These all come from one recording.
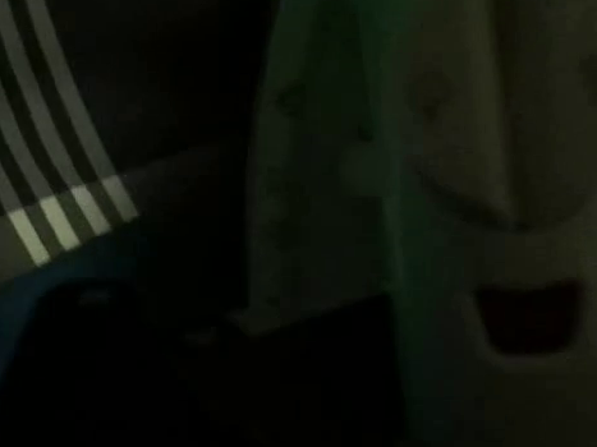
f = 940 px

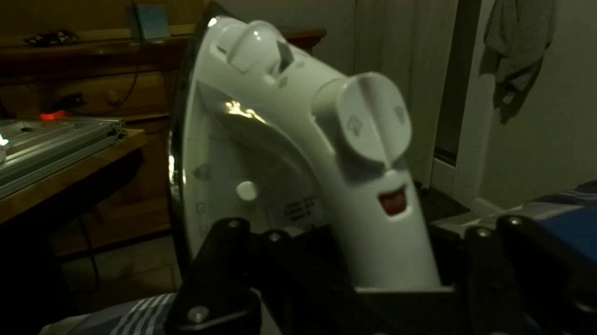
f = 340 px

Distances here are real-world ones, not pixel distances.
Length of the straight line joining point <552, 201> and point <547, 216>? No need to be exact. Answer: 0.07 meters
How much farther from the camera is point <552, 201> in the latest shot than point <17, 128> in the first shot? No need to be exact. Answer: 0.21 meters
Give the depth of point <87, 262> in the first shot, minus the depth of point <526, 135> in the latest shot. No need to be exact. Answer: -1.06 meters
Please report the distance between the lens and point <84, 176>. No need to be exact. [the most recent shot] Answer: 0.57 meters
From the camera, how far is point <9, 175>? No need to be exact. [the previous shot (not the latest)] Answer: 0.27 meters
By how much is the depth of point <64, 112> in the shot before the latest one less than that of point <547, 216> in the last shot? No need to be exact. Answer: 0.16 meters
